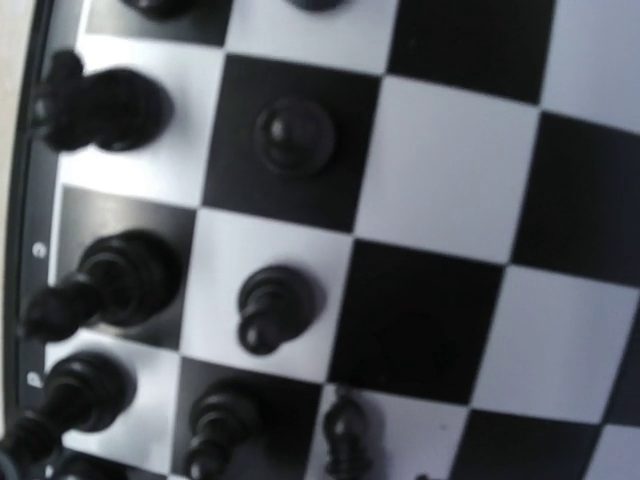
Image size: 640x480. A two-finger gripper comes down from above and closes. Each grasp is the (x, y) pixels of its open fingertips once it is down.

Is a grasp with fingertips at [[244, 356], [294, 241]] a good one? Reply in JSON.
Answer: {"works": true}

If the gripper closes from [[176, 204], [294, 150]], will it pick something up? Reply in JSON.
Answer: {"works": false, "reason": "misses"}

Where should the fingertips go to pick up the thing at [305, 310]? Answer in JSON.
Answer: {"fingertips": [[245, 373], [309, 228]]}

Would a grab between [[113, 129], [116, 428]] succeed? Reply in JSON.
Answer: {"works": false, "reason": "blocked"}

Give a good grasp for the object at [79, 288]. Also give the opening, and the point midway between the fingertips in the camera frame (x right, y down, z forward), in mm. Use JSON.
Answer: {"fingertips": [[62, 224], [172, 339]], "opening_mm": 32, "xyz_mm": [-39, 8, 96]}

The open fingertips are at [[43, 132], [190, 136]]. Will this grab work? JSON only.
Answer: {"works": true}

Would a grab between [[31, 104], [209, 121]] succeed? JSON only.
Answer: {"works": true}

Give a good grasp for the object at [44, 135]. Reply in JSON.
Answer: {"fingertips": [[9, 105], [237, 127]]}

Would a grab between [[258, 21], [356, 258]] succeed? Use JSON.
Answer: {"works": true}

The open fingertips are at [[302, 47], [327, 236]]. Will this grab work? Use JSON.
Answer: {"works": true}

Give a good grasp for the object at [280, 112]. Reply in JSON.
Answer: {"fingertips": [[257, 225], [324, 55]]}

